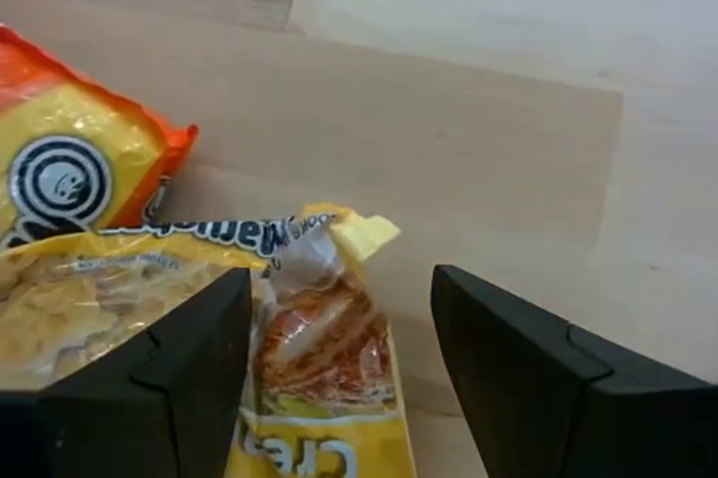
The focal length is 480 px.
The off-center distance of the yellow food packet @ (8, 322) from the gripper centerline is 8 cm left.
